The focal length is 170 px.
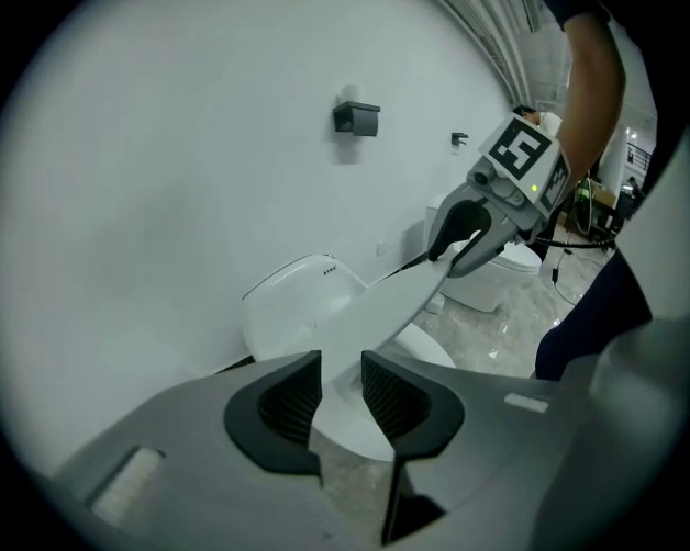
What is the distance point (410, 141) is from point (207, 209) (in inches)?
44.13

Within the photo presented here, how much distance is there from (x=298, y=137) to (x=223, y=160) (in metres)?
0.293

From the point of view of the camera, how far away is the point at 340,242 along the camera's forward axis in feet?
2.821

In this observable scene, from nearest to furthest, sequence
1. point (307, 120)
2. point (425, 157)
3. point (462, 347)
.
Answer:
1. point (307, 120)
2. point (462, 347)
3. point (425, 157)

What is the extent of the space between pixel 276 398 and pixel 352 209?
0.847 metres

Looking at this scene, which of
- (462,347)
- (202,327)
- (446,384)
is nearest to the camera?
(446,384)

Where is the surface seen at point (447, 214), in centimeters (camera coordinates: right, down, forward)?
(14.0, -8.3, 19.7)

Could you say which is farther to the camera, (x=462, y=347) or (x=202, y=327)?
(x=462, y=347)

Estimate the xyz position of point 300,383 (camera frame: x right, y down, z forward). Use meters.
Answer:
(-0.024, 0.060, 0.081)

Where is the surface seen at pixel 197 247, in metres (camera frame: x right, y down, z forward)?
(-0.548, -0.102, 0.490)

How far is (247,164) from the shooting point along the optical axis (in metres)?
0.474

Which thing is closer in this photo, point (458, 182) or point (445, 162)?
point (445, 162)

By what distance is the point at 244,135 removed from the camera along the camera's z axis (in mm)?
418

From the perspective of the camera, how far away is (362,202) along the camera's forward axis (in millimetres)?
825

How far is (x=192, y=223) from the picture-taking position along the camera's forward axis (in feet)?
1.473

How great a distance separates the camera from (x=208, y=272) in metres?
0.552

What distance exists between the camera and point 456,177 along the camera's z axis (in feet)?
4.115

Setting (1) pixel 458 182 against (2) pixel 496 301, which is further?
(1) pixel 458 182

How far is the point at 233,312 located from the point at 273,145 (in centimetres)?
73.1

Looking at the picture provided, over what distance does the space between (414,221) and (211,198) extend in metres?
1.220

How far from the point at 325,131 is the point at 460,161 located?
143.3 cm

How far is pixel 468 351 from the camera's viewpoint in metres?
0.763

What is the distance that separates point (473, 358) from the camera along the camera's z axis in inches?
28.57
